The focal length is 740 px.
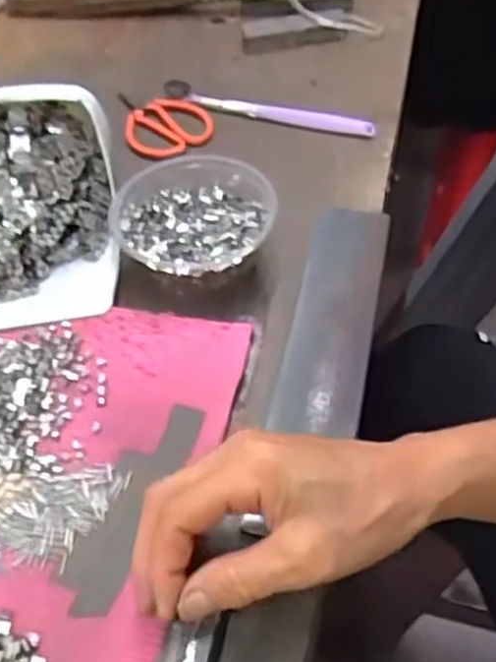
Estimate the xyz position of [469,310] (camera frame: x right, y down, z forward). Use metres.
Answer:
(0.305, -0.030, 1.054)

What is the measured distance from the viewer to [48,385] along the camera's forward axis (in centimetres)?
42.6

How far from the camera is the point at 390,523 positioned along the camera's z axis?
308mm

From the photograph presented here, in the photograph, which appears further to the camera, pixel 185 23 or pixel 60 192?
pixel 185 23

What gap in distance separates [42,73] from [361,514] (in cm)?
54.8

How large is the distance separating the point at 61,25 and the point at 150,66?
0.122 metres

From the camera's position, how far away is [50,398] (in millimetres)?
419

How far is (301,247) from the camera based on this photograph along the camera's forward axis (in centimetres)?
50.2

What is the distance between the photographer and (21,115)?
1.621ft

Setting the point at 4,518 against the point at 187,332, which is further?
the point at 187,332

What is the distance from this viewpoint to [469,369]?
23.64 inches

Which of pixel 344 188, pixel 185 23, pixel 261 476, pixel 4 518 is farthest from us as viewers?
pixel 185 23

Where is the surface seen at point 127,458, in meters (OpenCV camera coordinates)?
(-0.065, 0.068, 0.396)

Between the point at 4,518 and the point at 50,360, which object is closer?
the point at 4,518

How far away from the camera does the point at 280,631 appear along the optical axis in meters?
0.358

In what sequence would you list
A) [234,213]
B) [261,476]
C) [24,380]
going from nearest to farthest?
1. [261,476]
2. [24,380]
3. [234,213]

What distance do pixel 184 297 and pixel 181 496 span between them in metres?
0.185

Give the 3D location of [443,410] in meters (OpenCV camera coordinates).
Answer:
(0.145, 0.059, 0.574)

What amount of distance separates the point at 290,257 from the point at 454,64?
728 millimetres

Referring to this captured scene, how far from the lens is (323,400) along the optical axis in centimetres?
42.1

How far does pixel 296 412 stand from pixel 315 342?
0.055 m

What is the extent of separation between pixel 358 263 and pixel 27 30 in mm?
451

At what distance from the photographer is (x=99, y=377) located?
0.429 metres
